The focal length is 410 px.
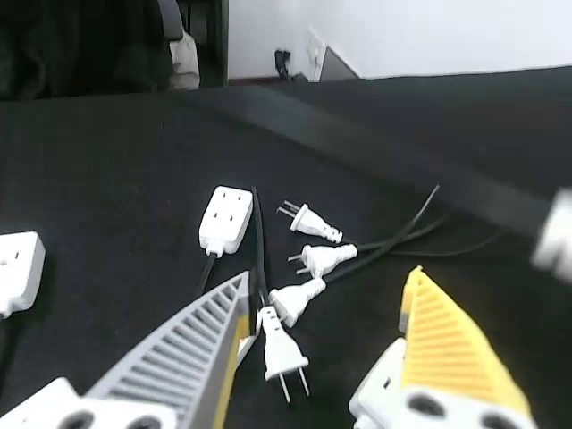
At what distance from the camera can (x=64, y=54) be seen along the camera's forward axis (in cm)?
53.1

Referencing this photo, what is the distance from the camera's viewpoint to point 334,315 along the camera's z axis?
0.877ft

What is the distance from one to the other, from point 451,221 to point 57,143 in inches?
13.65

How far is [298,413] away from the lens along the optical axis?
0.222 m

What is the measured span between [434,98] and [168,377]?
0.488 metres

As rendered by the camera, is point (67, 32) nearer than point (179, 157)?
No

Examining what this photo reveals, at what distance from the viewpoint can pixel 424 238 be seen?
33.0 centimetres

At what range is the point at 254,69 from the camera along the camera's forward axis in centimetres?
152.0

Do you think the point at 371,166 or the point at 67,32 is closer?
the point at 371,166

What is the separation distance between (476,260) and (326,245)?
4.71 inches

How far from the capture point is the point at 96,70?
593 millimetres

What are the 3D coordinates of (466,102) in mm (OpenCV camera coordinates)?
(229, -129, 493)

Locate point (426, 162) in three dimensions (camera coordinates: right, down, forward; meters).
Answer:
(0.146, -0.046, 0.398)

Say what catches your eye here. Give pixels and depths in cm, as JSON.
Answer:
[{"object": "plugs", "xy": [321, 259], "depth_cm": 28.3}]

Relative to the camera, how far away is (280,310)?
0.835 feet

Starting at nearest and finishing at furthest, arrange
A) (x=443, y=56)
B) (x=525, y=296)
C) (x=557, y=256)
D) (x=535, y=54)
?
(x=525, y=296) < (x=557, y=256) < (x=535, y=54) < (x=443, y=56)

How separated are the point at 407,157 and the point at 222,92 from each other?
0.208m

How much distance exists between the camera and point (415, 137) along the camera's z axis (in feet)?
1.402
